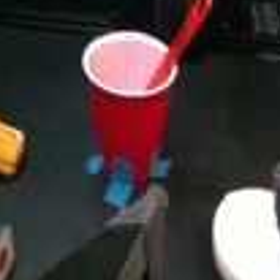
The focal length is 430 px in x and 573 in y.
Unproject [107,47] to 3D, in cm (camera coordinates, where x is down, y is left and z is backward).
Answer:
(-7.0, 3.2, -44.1)

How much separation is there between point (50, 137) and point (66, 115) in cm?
3.8

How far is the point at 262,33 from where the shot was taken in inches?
26.02

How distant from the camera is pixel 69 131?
1.722 ft

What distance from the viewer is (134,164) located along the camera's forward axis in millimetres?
446

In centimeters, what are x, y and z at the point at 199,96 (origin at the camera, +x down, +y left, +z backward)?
(-4.4, -8.2, -57.5)

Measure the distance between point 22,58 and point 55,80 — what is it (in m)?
0.058

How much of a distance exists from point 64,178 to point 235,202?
18.3 cm

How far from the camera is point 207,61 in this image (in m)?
0.629

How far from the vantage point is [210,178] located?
480mm

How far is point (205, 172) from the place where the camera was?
48.5 cm

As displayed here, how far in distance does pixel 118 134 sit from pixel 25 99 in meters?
0.184

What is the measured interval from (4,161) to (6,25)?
0.850ft

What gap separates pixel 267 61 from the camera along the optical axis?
0.637 m

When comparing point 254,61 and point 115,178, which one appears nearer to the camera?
point 115,178

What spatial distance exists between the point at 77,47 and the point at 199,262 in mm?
335

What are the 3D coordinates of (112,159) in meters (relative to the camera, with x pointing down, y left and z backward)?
(0.014, 0.026, -0.447)

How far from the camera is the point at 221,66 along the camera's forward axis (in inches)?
24.41

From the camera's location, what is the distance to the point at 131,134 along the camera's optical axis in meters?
0.424

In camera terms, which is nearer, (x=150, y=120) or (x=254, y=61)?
(x=150, y=120)
